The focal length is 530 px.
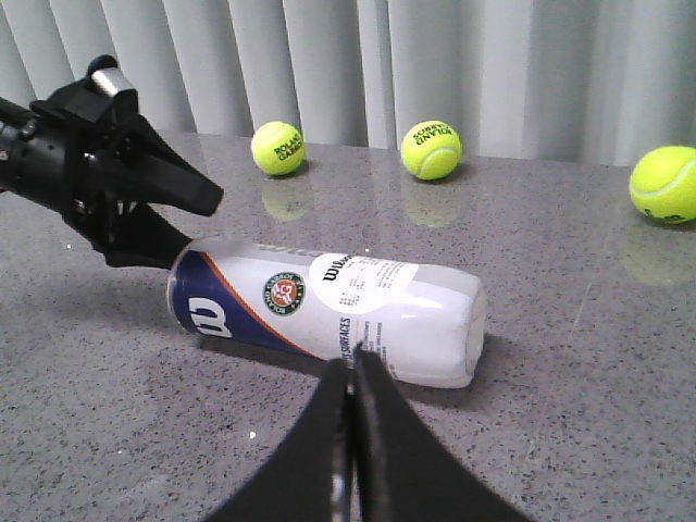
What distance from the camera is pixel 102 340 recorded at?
42.6 cm

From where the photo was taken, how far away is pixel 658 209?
0.46 meters

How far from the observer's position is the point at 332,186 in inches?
25.52

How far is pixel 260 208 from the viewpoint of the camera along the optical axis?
0.62m

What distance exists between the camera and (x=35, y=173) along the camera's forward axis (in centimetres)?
34.3

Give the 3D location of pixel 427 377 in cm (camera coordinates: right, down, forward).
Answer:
(4.9, 7.6, 31.3)

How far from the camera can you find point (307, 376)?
360 millimetres

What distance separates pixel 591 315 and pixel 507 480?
15.6 cm

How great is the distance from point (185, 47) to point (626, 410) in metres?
0.79

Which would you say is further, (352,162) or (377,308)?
(352,162)

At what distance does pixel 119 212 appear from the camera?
1.237ft

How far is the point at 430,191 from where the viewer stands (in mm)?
599

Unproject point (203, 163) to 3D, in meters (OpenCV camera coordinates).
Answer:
(-0.204, -0.123, 0.777)

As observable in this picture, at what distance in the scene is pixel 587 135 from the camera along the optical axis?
0.63 m

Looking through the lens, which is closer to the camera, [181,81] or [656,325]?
[656,325]

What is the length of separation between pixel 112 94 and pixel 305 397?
22.5 centimetres

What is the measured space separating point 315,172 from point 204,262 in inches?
13.56

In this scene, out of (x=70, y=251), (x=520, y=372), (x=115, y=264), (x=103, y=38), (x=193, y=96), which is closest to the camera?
(x=520, y=372)

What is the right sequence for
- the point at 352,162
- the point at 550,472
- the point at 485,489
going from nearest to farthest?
the point at 485,489 < the point at 550,472 < the point at 352,162

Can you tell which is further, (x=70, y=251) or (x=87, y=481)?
(x=70, y=251)

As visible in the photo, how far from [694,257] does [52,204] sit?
0.48m

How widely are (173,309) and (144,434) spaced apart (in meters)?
0.09

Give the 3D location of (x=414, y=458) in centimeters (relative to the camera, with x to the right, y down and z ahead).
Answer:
(1.0, 2.9, 7.5)
